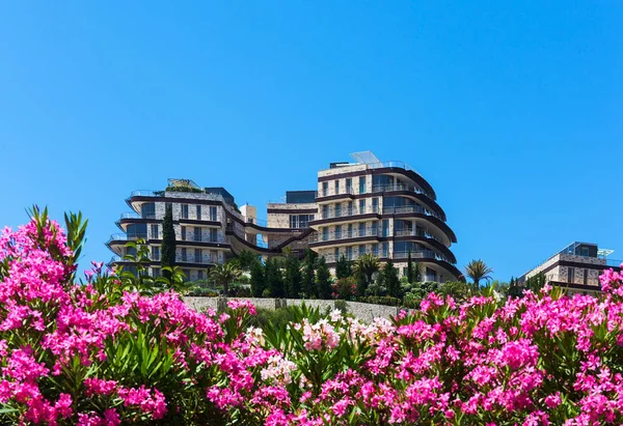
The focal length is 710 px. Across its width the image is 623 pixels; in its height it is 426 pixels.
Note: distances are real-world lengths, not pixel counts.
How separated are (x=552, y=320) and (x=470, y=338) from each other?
95 centimetres

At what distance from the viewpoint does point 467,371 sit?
25.1ft

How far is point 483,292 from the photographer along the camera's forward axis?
353 inches

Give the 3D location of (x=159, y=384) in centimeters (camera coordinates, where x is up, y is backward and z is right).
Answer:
(-168, -692, -149)

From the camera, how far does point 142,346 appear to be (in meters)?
6.72

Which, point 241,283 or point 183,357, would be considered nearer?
point 183,357

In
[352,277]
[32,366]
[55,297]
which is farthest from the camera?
[352,277]

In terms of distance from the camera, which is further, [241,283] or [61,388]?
[241,283]

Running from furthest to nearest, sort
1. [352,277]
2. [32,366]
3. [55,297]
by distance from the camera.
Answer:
[352,277], [55,297], [32,366]

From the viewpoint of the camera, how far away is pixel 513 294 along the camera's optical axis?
6544 cm

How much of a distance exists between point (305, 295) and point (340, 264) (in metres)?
9.88

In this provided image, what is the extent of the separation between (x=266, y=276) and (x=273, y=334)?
213 feet

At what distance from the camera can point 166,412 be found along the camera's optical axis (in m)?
6.68

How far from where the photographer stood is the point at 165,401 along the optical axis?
718 cm

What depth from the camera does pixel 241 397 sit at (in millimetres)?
7336

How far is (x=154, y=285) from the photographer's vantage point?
36.1 feet

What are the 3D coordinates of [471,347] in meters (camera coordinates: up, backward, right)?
(-1.45, -7.57, 1.72)

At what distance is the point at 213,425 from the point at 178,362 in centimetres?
85

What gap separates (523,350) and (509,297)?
1616mm

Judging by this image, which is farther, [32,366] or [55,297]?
[55,297]

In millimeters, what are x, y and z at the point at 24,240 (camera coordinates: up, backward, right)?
(-344, -8641, -3518)

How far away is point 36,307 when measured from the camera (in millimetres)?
7406

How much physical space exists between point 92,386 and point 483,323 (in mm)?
4176
